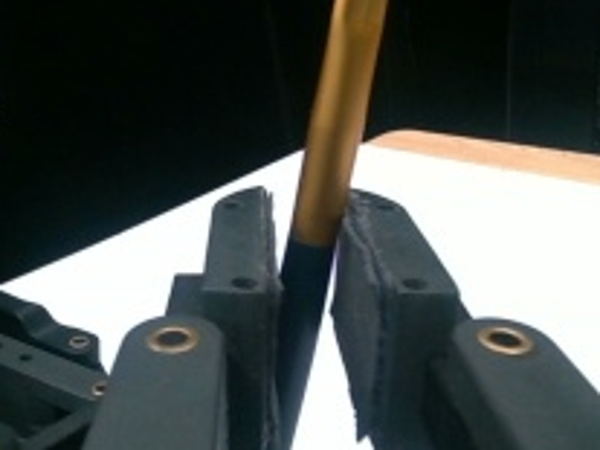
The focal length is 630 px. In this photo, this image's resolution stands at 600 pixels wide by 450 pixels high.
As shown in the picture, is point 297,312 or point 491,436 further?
point 297,312

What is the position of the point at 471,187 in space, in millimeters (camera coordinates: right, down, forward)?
(129, -28, 489)

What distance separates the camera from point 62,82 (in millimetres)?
1100

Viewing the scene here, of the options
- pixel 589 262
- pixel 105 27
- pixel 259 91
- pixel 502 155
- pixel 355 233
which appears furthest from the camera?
pixel 259 91

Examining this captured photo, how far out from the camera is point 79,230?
46.52 inches

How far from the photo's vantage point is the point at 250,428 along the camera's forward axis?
0.080 m

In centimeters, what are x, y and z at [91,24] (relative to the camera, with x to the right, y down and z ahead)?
(-37.8, -36.2, 111.5)

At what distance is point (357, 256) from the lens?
8.8 cm

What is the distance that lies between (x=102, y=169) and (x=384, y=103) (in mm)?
721

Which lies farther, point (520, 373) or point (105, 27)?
point (105, 27)

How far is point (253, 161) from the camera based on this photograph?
1453 millimetres

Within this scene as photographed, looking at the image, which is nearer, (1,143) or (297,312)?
(297,312)

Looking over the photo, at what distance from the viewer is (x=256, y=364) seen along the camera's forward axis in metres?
0.079

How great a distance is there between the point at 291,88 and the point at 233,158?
0.221 m

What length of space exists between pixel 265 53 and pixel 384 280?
138.1 centimetres

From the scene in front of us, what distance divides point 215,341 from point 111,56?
1.184 metres

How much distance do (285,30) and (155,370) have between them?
1.431 meters

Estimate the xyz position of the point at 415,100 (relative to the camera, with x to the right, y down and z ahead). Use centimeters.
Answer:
(27.7, -30.1, 155.0)

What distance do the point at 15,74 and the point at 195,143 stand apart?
401 millimetres

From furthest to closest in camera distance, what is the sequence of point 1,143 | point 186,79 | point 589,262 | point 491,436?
point 186,79 → point 1,143 → point 589,262 → point 491,436

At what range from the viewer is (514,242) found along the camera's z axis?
0.404 m

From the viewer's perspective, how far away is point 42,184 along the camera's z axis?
111.1 centimetres

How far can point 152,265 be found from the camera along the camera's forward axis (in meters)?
0.454
